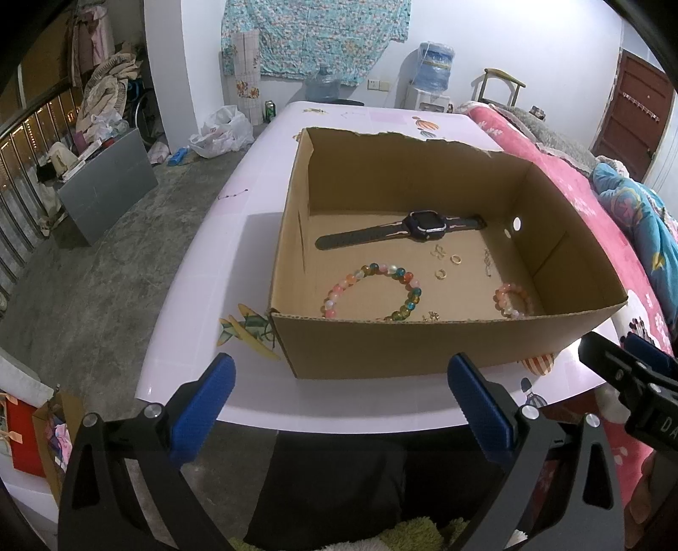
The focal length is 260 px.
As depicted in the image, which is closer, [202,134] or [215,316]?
[215,316]

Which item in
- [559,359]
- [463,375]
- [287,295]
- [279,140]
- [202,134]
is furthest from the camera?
[202,134]

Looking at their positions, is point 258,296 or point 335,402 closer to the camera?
point 335,402

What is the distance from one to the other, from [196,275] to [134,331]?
0.712m

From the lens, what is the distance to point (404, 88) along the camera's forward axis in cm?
152.6

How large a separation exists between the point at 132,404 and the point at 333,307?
2.553ft

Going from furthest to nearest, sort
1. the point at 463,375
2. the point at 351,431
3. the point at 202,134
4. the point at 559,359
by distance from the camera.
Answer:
the point at 202,134 > the point at 559,359 > the point at 351,431 > the point at 463,375

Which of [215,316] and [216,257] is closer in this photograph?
[215,316]

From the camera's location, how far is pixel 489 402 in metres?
0.071

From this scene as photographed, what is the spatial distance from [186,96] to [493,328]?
179.2 centimetres

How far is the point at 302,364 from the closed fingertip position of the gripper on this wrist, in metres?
0.047

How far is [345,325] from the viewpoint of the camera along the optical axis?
0.397 ft

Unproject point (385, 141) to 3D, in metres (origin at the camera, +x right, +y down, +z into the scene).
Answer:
(0.048, -0.152, 0.243)

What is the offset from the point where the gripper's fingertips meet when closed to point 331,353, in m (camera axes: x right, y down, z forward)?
(-0.005, 0.005, 0.020)

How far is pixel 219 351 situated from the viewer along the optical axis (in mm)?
209

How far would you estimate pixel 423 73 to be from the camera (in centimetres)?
128.1

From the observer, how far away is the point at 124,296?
75.2 cm

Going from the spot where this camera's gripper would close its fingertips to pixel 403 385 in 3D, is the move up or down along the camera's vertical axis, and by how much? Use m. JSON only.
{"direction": "down", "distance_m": 0.048}

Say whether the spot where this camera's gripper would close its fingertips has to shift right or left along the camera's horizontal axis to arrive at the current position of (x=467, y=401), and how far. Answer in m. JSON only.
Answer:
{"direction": "right", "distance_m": 0.050}

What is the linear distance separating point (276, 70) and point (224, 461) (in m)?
2.195

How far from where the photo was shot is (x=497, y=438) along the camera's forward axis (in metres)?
0.060

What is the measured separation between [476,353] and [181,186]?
4.857 ft

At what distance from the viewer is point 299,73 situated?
4.634 ft

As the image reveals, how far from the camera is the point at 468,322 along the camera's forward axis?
0.124 m

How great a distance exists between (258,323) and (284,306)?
0.347ft

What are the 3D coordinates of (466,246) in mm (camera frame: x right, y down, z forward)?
(156, -48, 293)

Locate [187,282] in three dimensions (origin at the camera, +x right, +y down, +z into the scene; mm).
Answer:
(-165, -4, 249)
